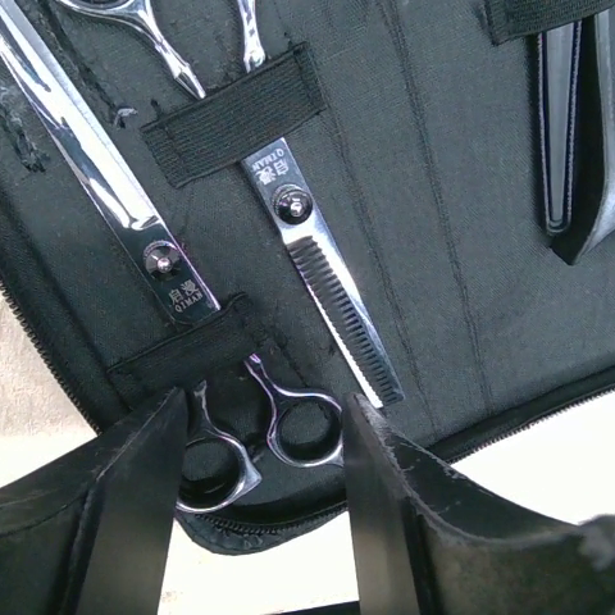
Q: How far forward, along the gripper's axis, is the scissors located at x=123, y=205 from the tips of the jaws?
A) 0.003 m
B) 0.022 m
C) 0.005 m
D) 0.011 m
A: B
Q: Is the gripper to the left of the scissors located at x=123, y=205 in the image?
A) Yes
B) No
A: B
